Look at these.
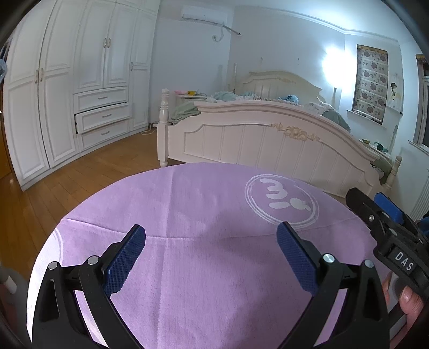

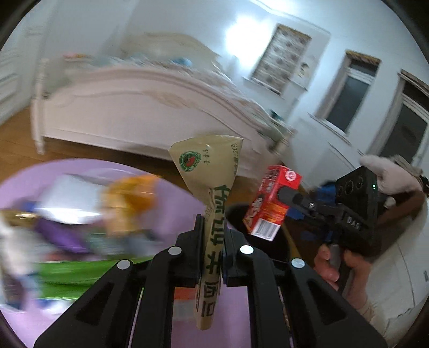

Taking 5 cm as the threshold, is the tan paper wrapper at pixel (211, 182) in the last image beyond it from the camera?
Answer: Yes
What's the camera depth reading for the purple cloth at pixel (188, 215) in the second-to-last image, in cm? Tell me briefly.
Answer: 23.9 cm from the camera.
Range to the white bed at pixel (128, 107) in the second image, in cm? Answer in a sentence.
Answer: The camera is 80.0 cm from the white bed at pixel (128, 107) in the second image.
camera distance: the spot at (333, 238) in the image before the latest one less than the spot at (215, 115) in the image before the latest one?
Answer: Yes
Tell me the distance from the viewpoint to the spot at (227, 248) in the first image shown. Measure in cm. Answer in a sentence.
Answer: I'd say 19.6 cm.
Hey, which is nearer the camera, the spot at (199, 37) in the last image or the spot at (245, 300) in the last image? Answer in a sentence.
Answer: The spot at (245, 300) in the last image is in front.
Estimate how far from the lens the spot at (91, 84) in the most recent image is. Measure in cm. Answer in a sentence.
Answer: The depth is 62.1 cm.
